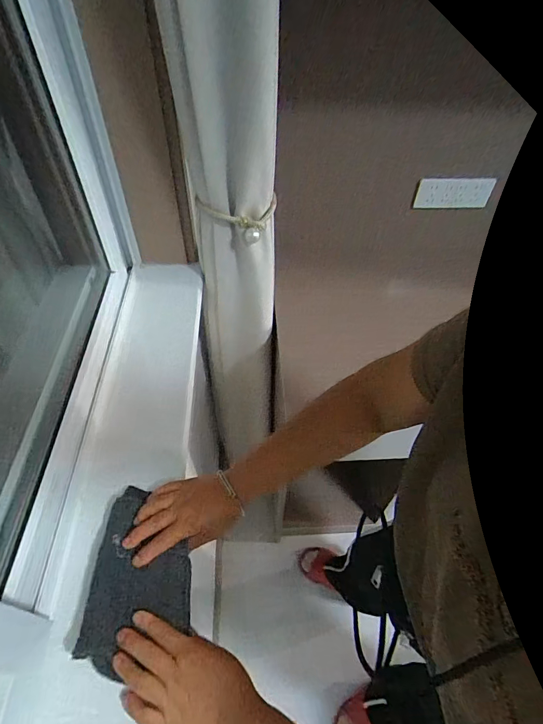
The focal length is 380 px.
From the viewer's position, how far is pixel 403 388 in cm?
43.9

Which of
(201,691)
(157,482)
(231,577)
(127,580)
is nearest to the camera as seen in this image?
(201,691)

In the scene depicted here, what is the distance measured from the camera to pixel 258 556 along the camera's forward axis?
4.155ft

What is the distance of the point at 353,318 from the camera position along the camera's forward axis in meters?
1.060

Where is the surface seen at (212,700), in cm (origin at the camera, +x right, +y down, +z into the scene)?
(-5.7, 32.7, 37.1)

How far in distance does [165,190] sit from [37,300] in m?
0.377

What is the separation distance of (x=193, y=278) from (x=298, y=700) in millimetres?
1170

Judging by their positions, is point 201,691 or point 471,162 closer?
point 201,691

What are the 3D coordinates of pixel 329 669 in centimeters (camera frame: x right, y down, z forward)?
(16.8, 88.4, 110.3)

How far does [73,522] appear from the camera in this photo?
501 mm

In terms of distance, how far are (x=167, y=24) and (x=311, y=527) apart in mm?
1307

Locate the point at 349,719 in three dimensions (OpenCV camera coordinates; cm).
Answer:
(20.7, 94.6, 101.6)

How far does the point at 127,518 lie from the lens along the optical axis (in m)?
0.507

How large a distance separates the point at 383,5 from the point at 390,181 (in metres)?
0.372

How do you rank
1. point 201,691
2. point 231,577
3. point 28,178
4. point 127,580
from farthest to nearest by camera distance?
1. point 231,577
2. point 28,178
3. point 127,580
4. point 201,691

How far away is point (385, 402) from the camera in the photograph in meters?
0.452

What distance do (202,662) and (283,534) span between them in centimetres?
94.0

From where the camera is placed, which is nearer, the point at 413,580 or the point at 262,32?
the point at 413,580

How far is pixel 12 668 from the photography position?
348mm

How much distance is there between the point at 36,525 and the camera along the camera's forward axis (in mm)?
477

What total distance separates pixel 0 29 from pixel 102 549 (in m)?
0.656

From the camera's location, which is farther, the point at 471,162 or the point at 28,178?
the point at 471,162

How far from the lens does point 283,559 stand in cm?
126.8
